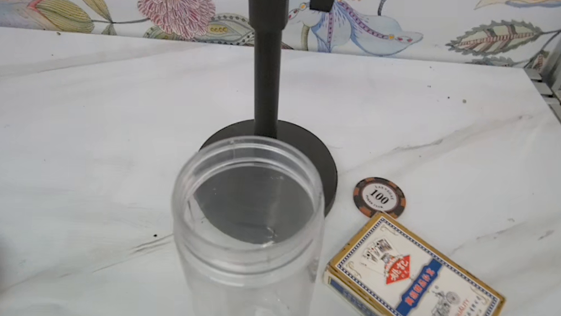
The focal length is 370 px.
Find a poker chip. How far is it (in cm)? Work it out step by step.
Position in the image: (377, 195)
Edge pixels: (353, 196), (405, 198)
Apparent size = √((405 − 353)² + (198 − 196)²) = 52 px
Real size ≈ 4.0 cm
Distance from the camera = focal length × real size ÷ apparent size = 370 × 4.0 ÷ 52 = 28.5 cm
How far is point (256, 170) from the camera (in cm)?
13.8
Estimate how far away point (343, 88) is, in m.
0.381
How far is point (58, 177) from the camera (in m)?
0.280
